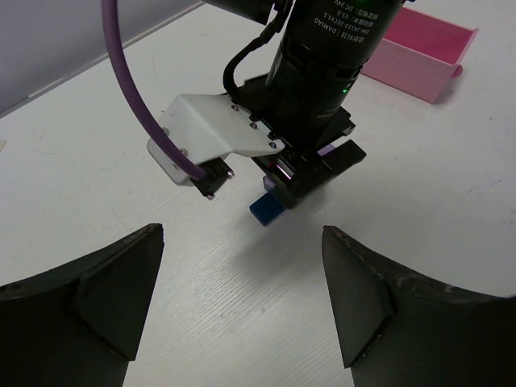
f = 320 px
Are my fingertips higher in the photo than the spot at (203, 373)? yes
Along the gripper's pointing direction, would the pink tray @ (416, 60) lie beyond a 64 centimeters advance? no
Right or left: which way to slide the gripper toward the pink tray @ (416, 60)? right
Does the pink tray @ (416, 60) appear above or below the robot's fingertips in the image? above
